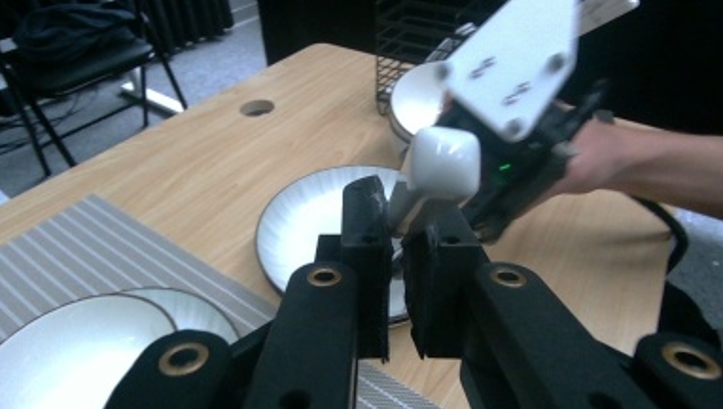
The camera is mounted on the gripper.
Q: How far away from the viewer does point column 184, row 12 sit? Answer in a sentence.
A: Point column 184, row 12 is at a depth of 2.24 metres.
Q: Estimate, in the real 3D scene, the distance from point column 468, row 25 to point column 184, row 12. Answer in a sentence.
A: The estimated distance from point column 184, row 12 to point column 468, row 25 is 2.24 metres.
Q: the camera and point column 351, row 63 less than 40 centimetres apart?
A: No
